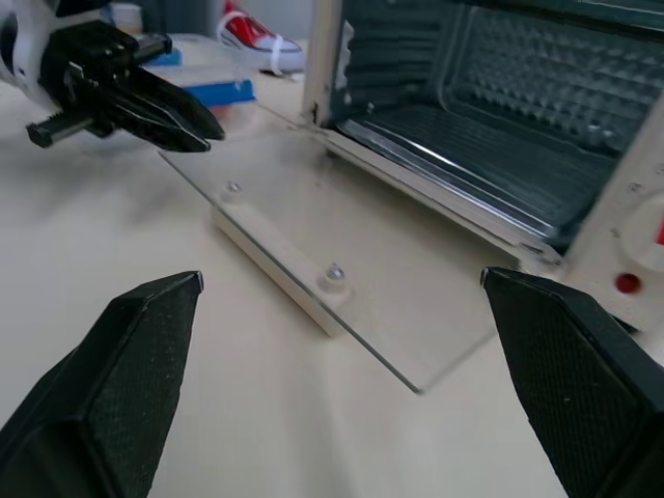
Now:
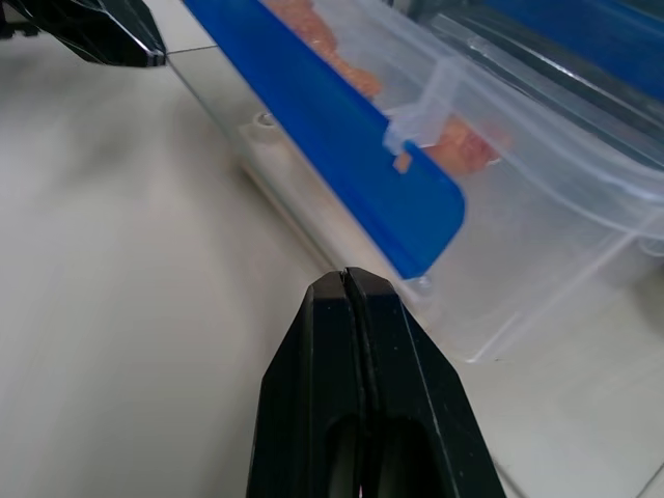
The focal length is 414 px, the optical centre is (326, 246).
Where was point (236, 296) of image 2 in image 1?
[229, 304]
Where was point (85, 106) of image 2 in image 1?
[109, 192]
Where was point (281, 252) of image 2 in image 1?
[258, 278]
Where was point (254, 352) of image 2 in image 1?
[245, 334]
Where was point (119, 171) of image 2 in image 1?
[140, 233]
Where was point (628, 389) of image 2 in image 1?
[484, 342]
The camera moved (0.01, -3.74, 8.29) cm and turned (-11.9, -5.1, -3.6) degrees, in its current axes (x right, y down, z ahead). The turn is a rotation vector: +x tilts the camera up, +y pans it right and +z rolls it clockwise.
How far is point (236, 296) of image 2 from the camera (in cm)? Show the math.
Match in image 1: (229, 304)
Lens distortion: small
With the camera's turn undone = (229, 304) rotated by (11.9, 5.1, 3.6) degrees = (267, 212)
Parallax in y = 212 - 296 = -84 px
Pixels from centre = 212 - 246 = -34 px
Depth = (focal length * move down - pixels from centre * move ahead) / parallax = (414 * (-3.74) - (-34) * 8.29) / (-84) = (-1548.36 - (-281.86)) / (-84) = -1266.5 / (-84) = 15.1 cm
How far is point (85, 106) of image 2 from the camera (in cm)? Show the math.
Match in image 1: (109, 192)
Lens distortion: small
With the camera's turn undone = (109, 192) rotated by (11.9, 5.1, 3.6) degrees = (151, 92)
Parallax in x = 151 - 85 = 66 px
Pixels from centre = 151 - 326 = -175 px
Depth = (focal length * move right - pixels from centre * move ahead) / parallax = (414 * 0.01 - (-175) * 8.29) / 66 = (4.14 - (-1450.75)) / 66 = 1454.89 / 66 = 22.0 cm
